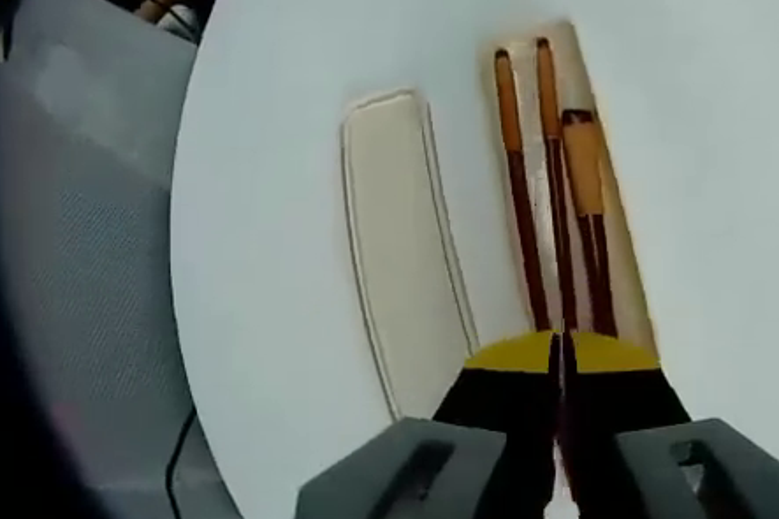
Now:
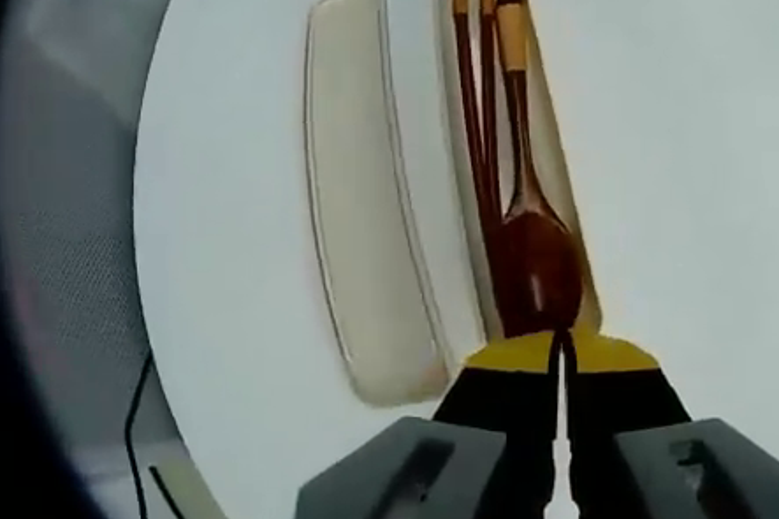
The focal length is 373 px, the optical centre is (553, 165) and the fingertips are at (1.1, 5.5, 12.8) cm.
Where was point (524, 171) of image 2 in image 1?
[606, 327]
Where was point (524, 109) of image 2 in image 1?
[605, 263]
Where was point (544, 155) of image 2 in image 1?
[626, 301]
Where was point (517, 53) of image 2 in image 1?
[592, 191]
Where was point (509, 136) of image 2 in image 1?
[588, 296]
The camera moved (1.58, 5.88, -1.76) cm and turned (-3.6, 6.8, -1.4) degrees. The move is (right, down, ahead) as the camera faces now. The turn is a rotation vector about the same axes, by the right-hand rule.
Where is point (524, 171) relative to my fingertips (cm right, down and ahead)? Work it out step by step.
Same point in image 1: (606, 327)
Lens distortion: too large to triangulate
Depth ≈ 16.9 cm
Right of the camera = (x - centre x) × depth / focal length = (524 - 553) × 16.9 / 373 = -1.3 cm
Down from the camera = (y - centre y) × depth / focal length = (171 - 165) × 16.9 / 373 = 0.3 cm
From the fingertips = (right, down, depth) - fingertips = (-1.3, 0.3, 16.9) - (1.1, 5.5, 12.8) = (-2.4, -5.2, 4.1) cm
Between the fingers? no
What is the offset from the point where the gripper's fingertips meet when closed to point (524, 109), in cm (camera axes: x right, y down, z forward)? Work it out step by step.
Same point in image 1: (605, 263)
Lens distortion: small
With the camera's turn undone = (605, 263) rotated by (3.6, -6.8, 1.4) degrees = (558, 238)
Shift in y = 238 - 109 = 129 px
Pixels from centre = 238 - 165 = 73 px
Depth = (focal length × move down - pixels from centre × move ahead) / shift = (373 × 5.88 - 73 × (-1.76)) / 129 = (2193.24 - (-128.48)) / 129 = 2321.72 / 129 = 18.0 cm
Right of the camera = (x - centre x) × depth / focal length = (524 - 553) × 18.0 / 373 = -1.4 cm
Down from the camera = (y - centre y) × depth / focal length = (109 - 165) × 18.0 / 373 = -2.7 cm
From the fingertips = (right, down, depth) - fingertips = (-1.4, -2.7, 18.0) - (1.1, 5.5, 12.8) = (-2.5, -8.2, 5.2) cm
Between the fingers? no
